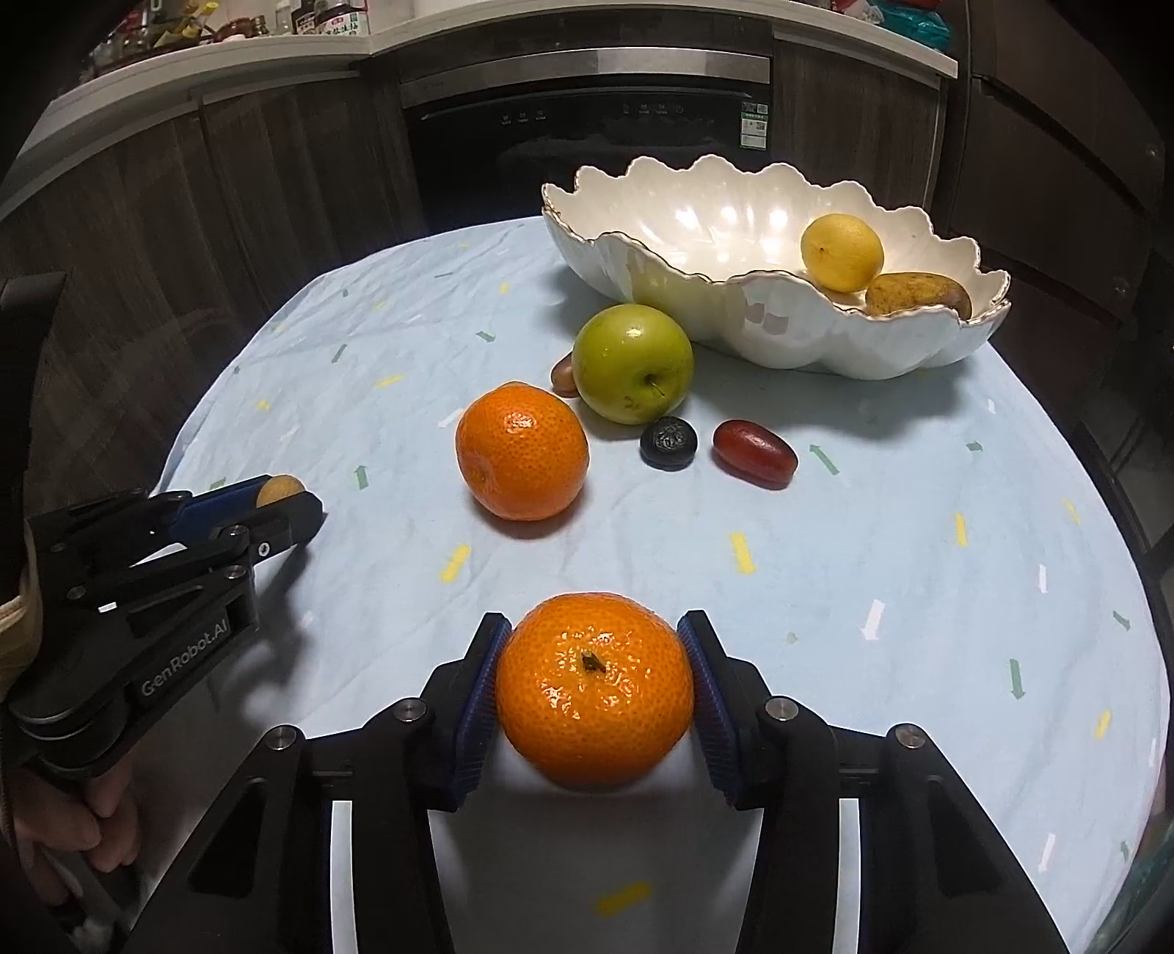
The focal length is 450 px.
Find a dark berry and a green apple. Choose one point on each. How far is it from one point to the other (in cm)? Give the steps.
Dark berry: at (668, 442), depth ~ 16.5 cm
Green apple: at (634, 365), depth ~ 15.8 cm
Gap in the image plane ~ 3.0 cm
Depth gap = 16.5 - 15.8 = 0.7 cm
Distance = sqrt(gap in the image plane**2 + depth gap**2) = sqrt(3.0**2 + 0.7**2) = 3.1 cm
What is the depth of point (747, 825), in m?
0.09
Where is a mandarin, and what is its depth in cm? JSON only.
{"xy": [594, 691], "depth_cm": 8.3}
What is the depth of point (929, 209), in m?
0.53
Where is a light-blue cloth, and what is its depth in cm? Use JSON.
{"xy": [880, 586], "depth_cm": 12.8}
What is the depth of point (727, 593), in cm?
13.4
